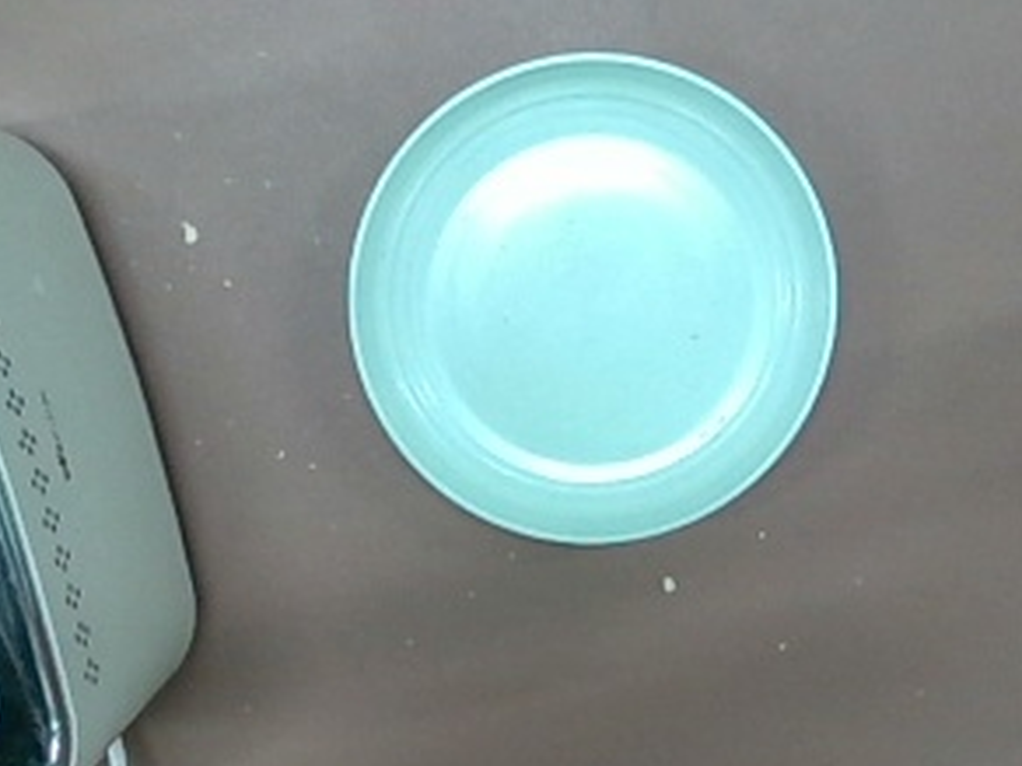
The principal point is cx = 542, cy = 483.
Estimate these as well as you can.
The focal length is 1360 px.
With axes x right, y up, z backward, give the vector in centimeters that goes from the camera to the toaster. [-16.6, 1.7, -46.5]
